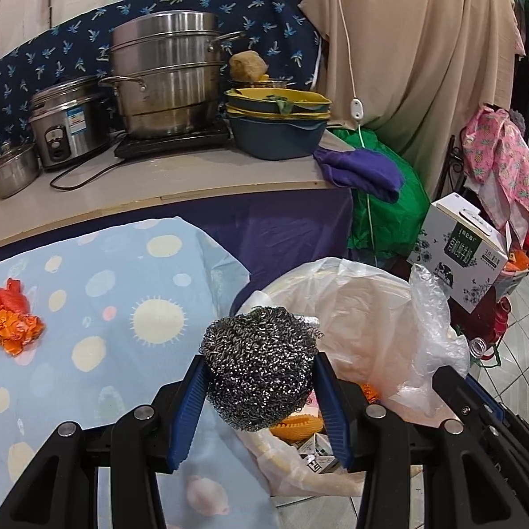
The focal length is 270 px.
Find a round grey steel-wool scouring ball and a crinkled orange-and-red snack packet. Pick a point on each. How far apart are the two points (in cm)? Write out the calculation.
Round grey steel-wool scouring ball: pixel (261, 353), depth ≈ 10.4 cm
Crinkled orange-and-red snack packet: pixel (26, 325), depth ≈ 23.9 cm
Difference in the image plane ≈ 28.2 cm
Depth difference = 23.9 - 10.4 = 13.5 cm
Straight-line distance = √(difference in the image plane² + depth difference²) = √(28.2² + 13.5²) = 31.3 cm
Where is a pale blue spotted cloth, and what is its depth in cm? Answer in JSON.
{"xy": [128, 299], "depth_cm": 31.2}
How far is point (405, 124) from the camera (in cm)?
80.5
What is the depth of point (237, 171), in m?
0.500
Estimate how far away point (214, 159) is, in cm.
54.7
